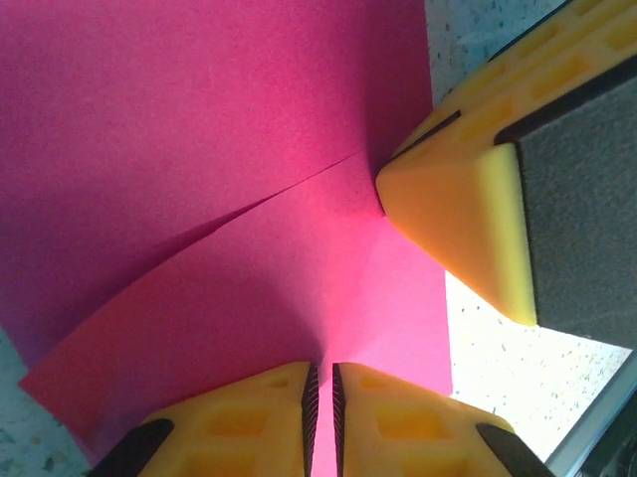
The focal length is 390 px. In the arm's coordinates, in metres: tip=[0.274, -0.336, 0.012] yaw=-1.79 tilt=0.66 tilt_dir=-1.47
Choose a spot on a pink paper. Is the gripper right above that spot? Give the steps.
Pink paper: pixel (155, 116)
Spot straight below the gripper: (319, 376)
Error right in the image ≈ -0.031 m
Error up in the image ≈ 0.061 m
Image right, in the arm's axes = (cos(yaw), sin(yaw)) = (cos(-1.79), sin(-1.79)) = (-0.217, -0.976)
Image up, in the arm's axes = (-sin(yaw), cos(yaw)) = (0.976, -0.217)
Move = error right × image right + error up × image up = -0.031 × (-0.217, -0.976) + 0.061 × (0.976, -0.217) = (0.066, 0.017) m
Goal = tip + move = (0.274, -0.336) + (0.066, 0.017) = (0.340, -0.319) m
Length of the move = √(0.066² + 0.017²) = 0.068 m
Lined up (within 0.02 m)? 0.068 ≥ 0.02, so no
